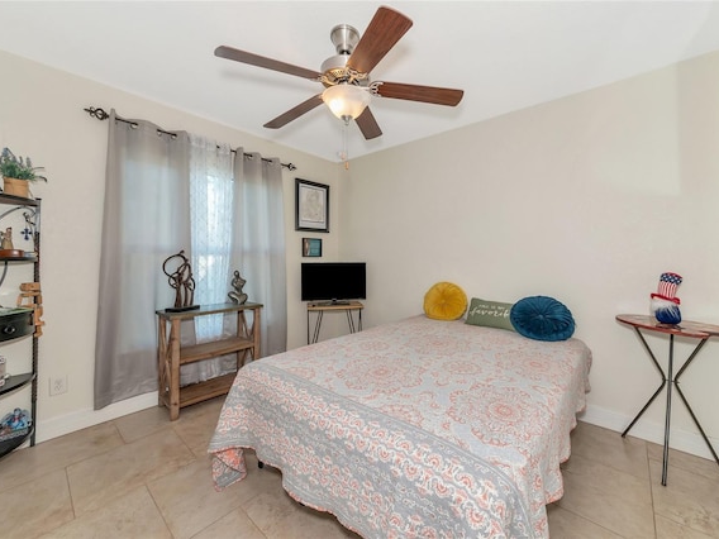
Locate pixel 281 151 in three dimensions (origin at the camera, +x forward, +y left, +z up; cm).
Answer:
(331, 86, 132)

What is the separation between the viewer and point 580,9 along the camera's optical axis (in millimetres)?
1493

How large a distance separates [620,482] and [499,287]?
57.6 inches

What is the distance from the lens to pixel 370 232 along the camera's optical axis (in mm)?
3593

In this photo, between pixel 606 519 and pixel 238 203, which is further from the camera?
pixel 238 203

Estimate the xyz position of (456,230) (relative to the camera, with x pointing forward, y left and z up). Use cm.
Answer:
(289, -97, 38)

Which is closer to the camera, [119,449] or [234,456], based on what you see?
[234,456]

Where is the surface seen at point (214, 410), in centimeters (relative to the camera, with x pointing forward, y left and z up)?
(245, 118, -115)

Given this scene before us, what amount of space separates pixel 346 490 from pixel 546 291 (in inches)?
83.9

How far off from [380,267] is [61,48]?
2.99 m

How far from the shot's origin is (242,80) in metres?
2.19

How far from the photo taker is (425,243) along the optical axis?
3.11m

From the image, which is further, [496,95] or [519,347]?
[496,95]

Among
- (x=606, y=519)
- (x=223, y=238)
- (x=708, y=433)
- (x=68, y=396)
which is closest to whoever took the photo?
(x=606, y=519)

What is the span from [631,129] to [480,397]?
2.20 m

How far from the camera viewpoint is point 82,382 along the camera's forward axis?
220cm

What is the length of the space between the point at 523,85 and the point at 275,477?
10.2 feet

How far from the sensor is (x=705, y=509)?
1395 millimetres

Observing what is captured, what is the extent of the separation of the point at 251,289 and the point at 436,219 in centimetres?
202

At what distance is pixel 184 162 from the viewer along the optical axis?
8.28 ft

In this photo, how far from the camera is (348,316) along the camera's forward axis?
378cm

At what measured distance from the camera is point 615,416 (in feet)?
6.82

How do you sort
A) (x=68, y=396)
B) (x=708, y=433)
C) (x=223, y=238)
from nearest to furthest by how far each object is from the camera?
(x=708, y=433), (x=68, y=396), (x=223, y=238)
